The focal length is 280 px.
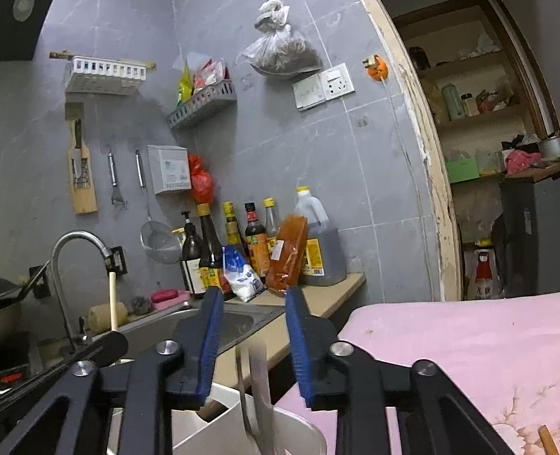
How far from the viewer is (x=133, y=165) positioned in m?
0.795

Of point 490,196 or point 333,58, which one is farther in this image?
point 490,196

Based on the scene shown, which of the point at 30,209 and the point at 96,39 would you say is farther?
the point at 96,39

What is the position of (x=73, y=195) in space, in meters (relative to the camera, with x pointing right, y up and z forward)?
(-0.556, 0.085, 0.619)

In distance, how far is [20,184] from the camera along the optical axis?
0.497 metres

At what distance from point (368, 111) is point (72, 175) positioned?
0.807m

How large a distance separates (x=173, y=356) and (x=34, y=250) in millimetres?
736

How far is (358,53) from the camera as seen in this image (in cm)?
62.2

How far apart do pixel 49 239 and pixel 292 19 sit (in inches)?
36.85

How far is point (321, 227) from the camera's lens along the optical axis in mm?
687

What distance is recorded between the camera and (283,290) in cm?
68.4

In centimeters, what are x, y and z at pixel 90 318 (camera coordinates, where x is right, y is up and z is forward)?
(-47.0, -23.4, 57.2)

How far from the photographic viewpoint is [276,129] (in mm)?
804

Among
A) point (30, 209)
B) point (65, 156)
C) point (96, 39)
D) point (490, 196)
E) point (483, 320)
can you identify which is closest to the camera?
point (483, 320)

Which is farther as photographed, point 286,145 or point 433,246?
point 286,145

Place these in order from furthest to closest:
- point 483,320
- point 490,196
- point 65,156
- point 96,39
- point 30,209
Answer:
point 490,196, point 96,39, point 65,156, point 30,209, point 483,320

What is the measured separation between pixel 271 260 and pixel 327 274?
0.481ft

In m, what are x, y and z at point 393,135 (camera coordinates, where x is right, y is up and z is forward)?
(0.281, 0.219, 0.629)

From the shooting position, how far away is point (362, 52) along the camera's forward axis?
2.026 feet

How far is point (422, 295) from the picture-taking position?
0.648 m

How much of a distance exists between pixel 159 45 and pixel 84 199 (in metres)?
0.721

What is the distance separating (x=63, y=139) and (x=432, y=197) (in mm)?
991

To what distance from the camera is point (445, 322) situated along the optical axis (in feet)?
1.105
